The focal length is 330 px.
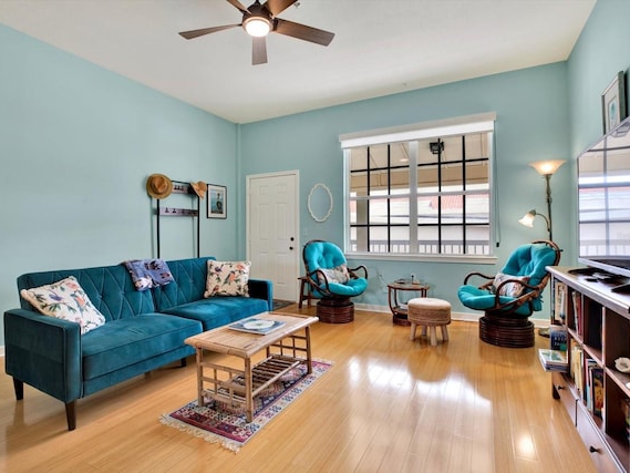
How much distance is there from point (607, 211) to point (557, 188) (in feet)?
7.69

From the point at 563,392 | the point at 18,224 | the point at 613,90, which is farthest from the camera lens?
the point at 18,224

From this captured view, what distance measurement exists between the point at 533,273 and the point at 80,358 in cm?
362

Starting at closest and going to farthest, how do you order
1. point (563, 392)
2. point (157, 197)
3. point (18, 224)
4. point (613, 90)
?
point (563, 392)
point (613, 90)
point (18, 224)
point (157, 197)

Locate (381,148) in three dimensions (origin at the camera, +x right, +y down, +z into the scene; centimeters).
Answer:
(93, -124, 475)

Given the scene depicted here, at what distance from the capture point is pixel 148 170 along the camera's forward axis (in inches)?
166

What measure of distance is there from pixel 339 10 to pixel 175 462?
3358 millimetres

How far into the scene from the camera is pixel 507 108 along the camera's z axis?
401cm

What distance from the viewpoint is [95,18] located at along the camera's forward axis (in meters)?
2.84

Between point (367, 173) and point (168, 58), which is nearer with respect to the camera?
point (168, 58)

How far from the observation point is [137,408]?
2089mm

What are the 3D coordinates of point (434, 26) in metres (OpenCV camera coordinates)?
(1.08, -1.91, 3.07)

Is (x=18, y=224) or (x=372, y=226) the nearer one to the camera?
(x=18, y=224)

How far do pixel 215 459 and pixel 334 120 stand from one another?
4427 millimetres

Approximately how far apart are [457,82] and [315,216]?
256 cm

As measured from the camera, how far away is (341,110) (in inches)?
193

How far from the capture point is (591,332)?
1750mm

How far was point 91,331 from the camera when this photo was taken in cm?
223

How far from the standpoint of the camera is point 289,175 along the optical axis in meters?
5.28

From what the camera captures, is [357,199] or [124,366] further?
[357,199]

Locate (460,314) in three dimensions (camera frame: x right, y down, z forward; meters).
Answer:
(1.80, 0.96, 4.22)

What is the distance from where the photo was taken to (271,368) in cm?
249

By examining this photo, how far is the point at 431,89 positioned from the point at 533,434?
3.91 m
